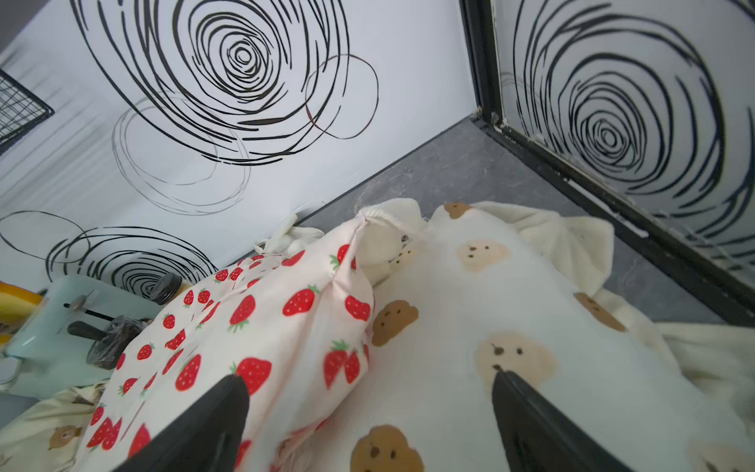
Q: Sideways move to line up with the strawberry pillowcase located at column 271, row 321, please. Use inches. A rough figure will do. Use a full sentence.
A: The sideways correction needed to align the end effector with the strawberry pillowcase located at column 271, row 321 is 2 inches to the left.
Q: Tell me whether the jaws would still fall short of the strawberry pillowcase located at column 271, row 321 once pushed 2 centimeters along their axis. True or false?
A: true
